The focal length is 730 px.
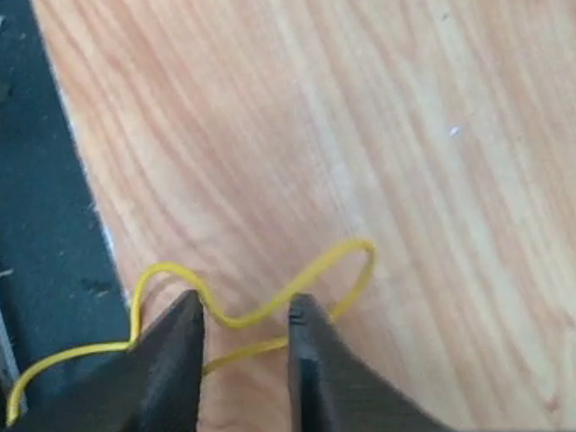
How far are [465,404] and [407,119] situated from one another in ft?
0.210

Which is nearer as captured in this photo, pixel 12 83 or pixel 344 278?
pixel 344 278

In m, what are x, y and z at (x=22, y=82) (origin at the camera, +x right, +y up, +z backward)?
(-0.072, 0.036, -0.196)

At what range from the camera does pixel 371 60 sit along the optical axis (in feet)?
0.553

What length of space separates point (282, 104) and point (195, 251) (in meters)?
0.039

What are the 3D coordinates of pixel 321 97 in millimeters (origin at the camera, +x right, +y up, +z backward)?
(8, 27, -169)

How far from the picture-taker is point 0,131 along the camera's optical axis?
195mm

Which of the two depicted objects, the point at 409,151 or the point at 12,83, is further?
the point at 12,83

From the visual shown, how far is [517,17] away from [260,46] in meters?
0.059

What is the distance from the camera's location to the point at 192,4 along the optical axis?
17.5 centimetres

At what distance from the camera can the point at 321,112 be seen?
0.168m

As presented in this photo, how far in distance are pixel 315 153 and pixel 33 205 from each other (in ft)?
0.258

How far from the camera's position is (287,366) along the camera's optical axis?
16.1cm

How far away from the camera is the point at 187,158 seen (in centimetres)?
17.0

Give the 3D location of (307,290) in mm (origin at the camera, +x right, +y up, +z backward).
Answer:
(4, -17, -163)

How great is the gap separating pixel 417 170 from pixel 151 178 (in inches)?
2.41

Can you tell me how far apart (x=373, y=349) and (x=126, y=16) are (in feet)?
0.322

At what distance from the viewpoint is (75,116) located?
0.173 m

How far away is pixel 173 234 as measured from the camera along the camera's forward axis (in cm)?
16.8

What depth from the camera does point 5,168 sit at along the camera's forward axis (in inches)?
7.63

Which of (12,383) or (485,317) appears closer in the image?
(485,317)
